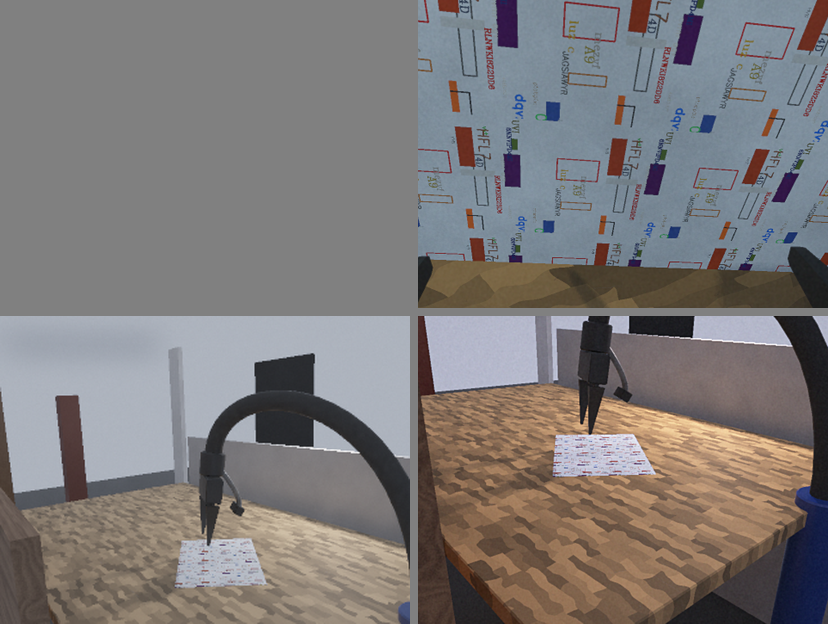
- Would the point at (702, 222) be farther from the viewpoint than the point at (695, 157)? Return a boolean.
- True
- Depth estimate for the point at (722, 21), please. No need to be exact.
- I'd estimate 12 centimeters.
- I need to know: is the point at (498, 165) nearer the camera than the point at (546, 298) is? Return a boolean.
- True
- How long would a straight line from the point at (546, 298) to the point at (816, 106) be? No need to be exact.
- The distance is about 17 centimeters.
